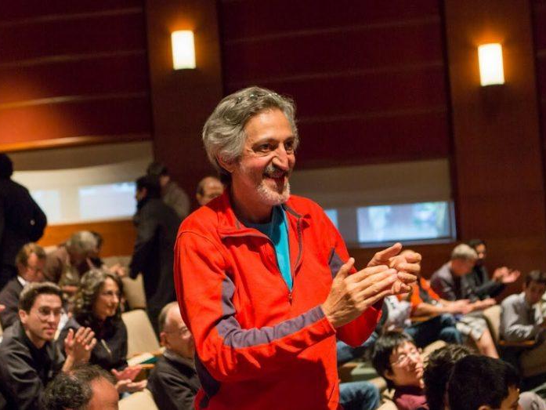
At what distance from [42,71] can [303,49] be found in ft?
7.34

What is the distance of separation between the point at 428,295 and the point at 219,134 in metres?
4.40

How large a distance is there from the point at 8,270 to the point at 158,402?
2712 mm

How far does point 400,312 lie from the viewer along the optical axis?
5380mm

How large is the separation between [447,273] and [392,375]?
2666mm

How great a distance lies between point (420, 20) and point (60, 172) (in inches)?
129

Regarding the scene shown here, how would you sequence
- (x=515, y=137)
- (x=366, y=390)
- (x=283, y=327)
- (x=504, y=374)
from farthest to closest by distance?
(x=515, y=137)
(x=366, y=390)
(x=504, y=374)
(x=283, y=327)

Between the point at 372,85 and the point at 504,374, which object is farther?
the point at 372,85

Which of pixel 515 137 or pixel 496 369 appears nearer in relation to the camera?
pixel 496 369

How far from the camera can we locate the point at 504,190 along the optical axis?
7084 millimetres

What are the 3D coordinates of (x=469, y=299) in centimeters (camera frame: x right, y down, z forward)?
(141, 67, 638)

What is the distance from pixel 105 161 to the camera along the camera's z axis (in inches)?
299

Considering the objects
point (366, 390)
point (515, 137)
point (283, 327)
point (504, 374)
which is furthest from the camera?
point (515, 137)

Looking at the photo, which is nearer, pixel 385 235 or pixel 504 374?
pixel 504 374

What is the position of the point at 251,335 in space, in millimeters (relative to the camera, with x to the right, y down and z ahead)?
(-39, 234, 1596)

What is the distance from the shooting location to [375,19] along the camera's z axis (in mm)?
7329

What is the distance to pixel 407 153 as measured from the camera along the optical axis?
732 cm

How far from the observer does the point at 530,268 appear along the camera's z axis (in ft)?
22.9

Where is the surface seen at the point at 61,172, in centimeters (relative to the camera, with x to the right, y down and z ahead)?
(-182, -28, 765)

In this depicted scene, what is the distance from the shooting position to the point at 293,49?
24.4 feet

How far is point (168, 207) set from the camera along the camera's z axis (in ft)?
19.0

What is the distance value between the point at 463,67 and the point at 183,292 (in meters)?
5.77

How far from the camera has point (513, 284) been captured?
23.1ft
